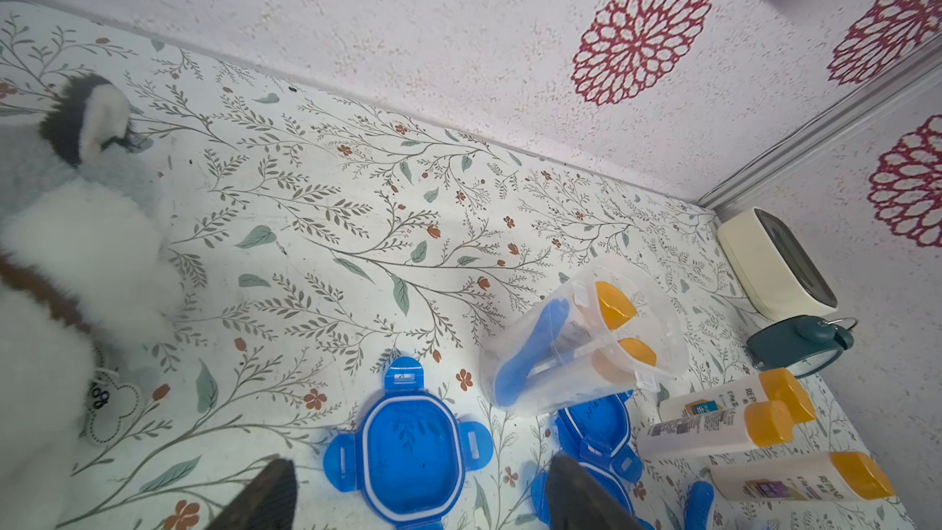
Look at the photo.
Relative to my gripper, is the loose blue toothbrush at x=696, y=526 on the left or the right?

right

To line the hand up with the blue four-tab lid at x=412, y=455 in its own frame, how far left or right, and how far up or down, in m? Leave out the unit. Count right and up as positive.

-0.013, -0.133

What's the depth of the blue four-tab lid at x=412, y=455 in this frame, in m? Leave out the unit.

0.252

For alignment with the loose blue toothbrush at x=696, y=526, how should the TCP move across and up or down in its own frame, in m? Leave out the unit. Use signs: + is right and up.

0.246, -0.246

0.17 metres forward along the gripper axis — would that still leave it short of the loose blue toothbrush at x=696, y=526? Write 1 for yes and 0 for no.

0

